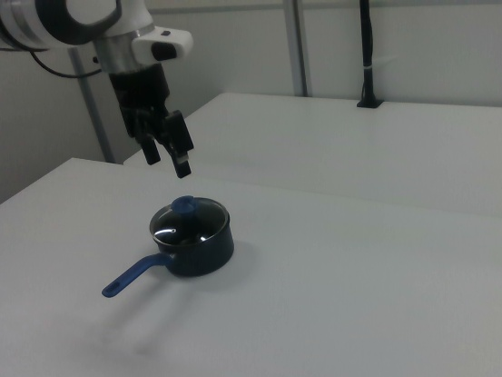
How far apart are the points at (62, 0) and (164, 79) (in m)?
0.194
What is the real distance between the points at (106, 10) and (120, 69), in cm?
9.3
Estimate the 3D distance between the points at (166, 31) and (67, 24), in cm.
15.8
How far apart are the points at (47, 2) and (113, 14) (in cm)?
8.2
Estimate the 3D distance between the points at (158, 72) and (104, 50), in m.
0.077
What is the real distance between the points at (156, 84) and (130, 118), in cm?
11.3
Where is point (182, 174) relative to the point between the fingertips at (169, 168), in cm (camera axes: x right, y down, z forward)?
2.8, 1.3, -3.9
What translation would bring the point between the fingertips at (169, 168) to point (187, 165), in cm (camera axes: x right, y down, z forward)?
3.7, 0.0, -4.5
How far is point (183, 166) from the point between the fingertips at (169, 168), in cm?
5.9
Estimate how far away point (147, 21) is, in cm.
74.5
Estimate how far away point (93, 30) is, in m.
0.665
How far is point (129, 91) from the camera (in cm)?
76.8
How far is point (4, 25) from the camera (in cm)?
66.4
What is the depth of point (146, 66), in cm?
76.7
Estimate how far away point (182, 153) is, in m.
0.814
